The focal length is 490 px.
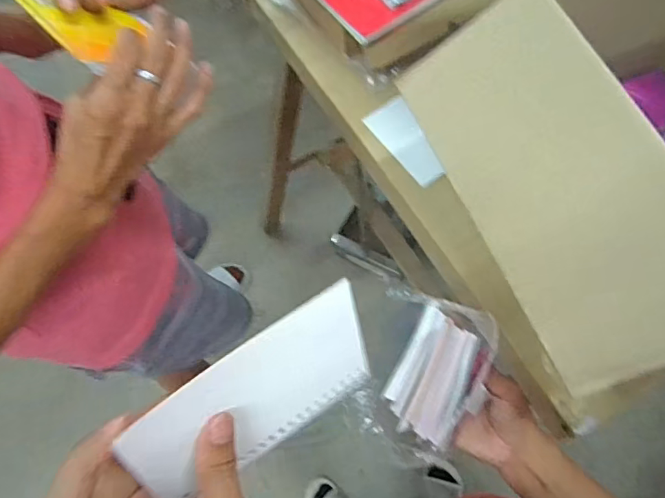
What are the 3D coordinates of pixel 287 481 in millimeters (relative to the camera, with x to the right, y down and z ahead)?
(-119, 628, 1372)

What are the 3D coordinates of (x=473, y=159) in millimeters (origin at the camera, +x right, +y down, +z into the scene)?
(116, -74, 395)

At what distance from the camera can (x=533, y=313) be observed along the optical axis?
36.7 centimetres

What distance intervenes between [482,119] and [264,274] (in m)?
1.312

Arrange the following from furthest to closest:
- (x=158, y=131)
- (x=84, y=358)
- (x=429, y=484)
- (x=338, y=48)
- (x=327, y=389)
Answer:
1. (x=429, y=484)
2. (x=338, y=48)
3. (x=84, y=358)
4. (x=158, y=131)
5. (x=327, y=389)

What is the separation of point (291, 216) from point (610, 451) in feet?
3.782

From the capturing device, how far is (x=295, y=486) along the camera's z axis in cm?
137.2

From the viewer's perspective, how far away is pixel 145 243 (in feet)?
1.929

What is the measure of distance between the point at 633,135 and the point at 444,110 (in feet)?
0.475

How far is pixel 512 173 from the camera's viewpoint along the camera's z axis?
38.2 cm

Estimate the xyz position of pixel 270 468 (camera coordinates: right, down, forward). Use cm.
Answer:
(-16.6, 59.4, 137.5)

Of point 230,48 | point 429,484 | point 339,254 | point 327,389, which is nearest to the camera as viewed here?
point 327,389

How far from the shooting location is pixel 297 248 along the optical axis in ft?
5.253

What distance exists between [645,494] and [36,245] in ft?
5.273

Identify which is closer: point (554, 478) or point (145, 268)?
point (554, 478)

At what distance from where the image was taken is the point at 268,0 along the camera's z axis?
2.555 feet

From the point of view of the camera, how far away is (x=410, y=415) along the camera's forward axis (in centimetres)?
35.1

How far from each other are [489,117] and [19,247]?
1.239 ft

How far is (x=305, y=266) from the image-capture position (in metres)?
1.594

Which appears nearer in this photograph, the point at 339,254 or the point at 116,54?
the point at 116,54

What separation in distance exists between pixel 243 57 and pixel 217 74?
0.160 meters

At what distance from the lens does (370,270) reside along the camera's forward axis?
1490mm

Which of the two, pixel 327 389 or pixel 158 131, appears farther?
pixel 158 131
